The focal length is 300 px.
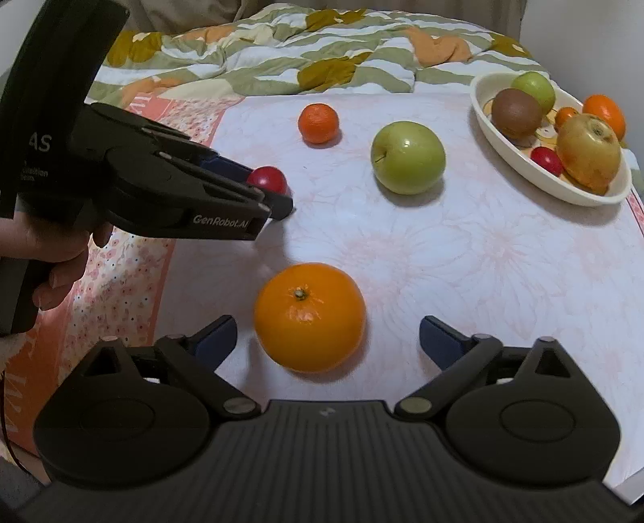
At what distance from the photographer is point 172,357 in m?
0.075

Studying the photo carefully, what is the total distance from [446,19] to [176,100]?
112.8 cm

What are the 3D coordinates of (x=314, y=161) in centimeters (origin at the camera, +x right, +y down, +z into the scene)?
(-1.0, -7.2, 24.8)

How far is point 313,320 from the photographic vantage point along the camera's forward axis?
0.136 m

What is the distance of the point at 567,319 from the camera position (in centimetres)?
16.0

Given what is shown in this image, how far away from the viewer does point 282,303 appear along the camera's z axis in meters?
0.140

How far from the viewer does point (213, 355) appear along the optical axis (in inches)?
4.24

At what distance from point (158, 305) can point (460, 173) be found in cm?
26.1

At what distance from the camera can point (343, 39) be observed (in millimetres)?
743

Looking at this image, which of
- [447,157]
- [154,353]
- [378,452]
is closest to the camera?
[378,452]

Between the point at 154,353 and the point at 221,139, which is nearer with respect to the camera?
the point at 154,353

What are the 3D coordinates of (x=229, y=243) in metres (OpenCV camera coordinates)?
(-0.071, -0.003, 0.215)

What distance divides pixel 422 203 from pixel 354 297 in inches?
4.22

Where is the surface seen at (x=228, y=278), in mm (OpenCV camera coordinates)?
(-67, 21, 201)

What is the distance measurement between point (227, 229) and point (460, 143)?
0.223 meters

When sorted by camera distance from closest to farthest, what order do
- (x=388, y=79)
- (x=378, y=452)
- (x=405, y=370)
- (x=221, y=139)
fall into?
(x=378, y=452) → (x=405, y=370) → (x=221, y=139) → (x=388, y=79)

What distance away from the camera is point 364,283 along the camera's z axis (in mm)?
191

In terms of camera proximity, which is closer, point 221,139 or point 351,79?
point 221,139

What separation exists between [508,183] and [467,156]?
0.044 metres

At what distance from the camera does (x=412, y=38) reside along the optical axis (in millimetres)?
663

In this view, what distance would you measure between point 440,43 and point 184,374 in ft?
3.122

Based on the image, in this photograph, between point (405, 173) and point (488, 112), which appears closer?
point (405, 173)

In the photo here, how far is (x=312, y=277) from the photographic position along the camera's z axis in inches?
5.74
